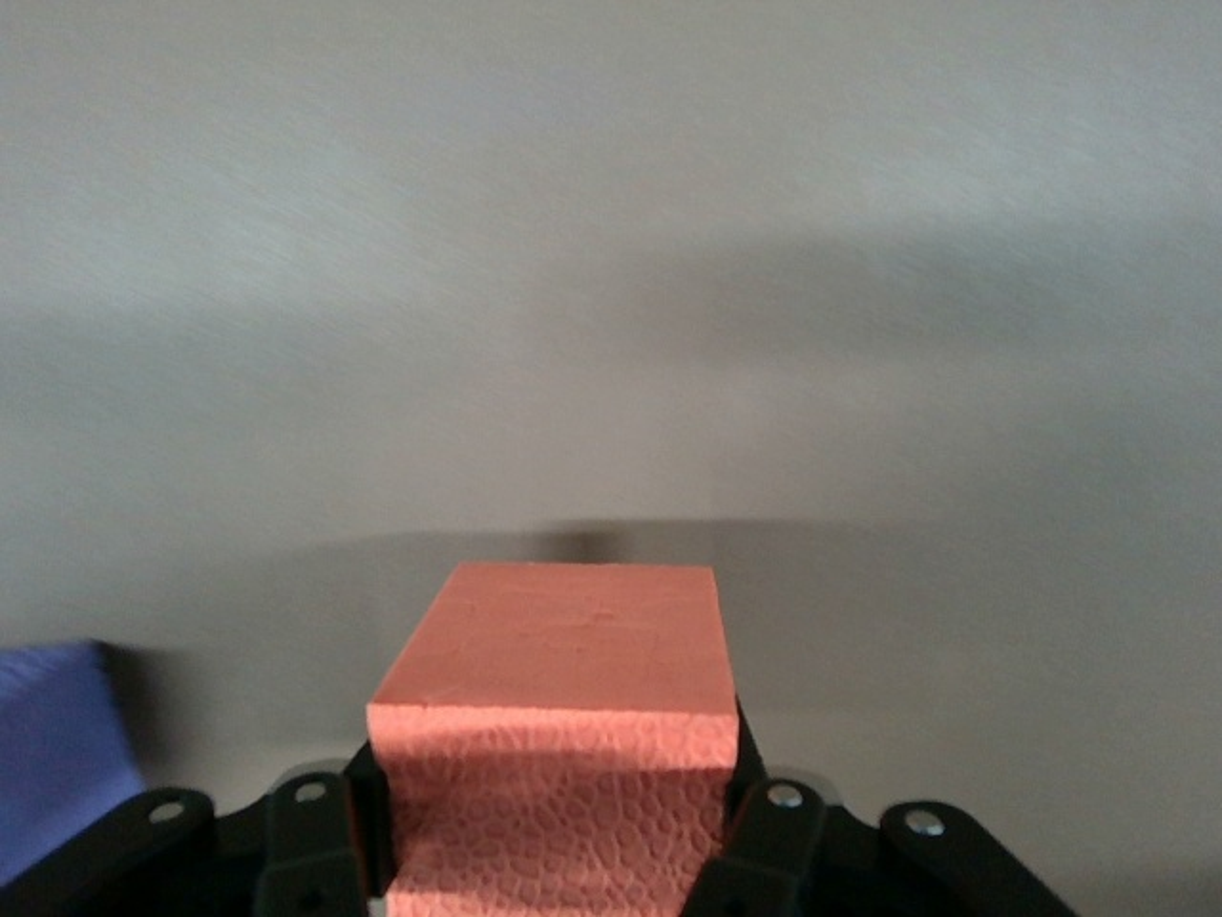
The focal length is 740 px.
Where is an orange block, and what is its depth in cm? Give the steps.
Pixel: (554, 717)
Opposite edges: (371, 740), (736, 740)
Size in the image = 736 − 371 = 365 px
Real size ≈ 6.0 cm
Depth = focal length × real size ÷ size in the image = 740 × 6.0 ÷ 365 = 12.2 cm
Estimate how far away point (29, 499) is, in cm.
21.6
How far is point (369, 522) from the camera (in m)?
0.22
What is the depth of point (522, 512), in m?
0.22
